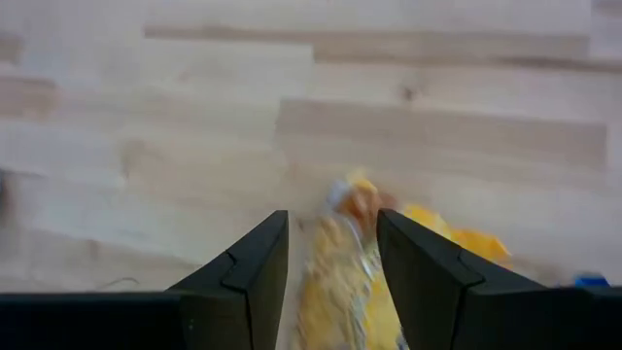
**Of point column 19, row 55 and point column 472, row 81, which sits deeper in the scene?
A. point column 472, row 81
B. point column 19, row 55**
B.

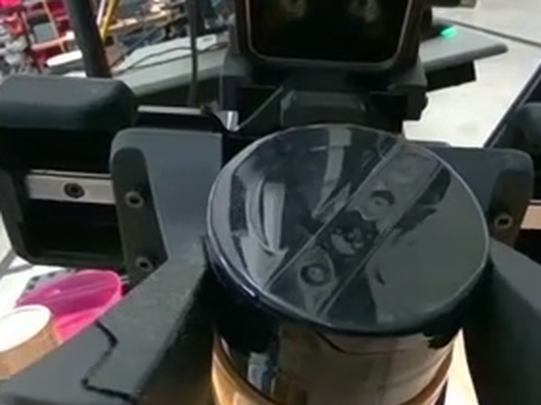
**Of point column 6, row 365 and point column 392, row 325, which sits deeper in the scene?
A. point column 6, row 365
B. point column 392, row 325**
A.

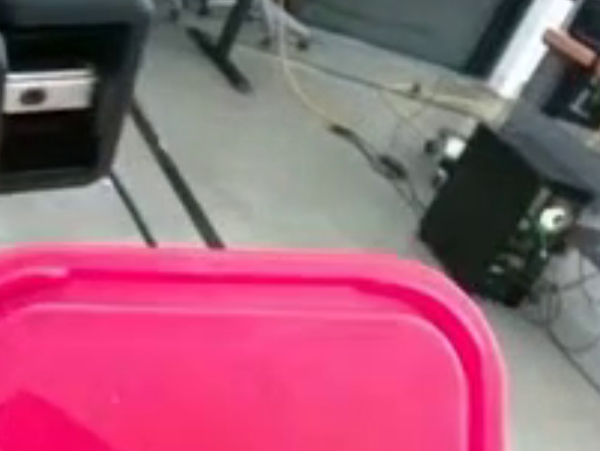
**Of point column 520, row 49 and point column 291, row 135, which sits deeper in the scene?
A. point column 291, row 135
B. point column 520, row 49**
B.

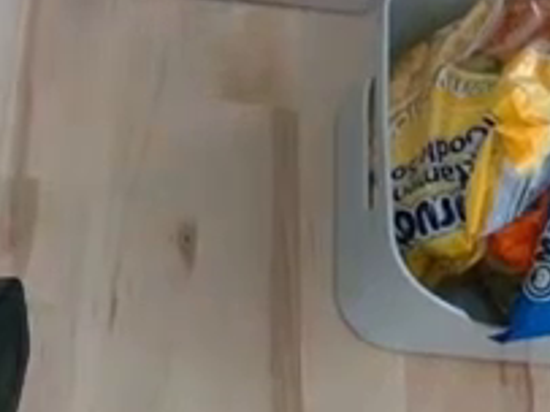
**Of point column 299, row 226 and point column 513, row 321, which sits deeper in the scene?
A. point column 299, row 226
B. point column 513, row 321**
A.

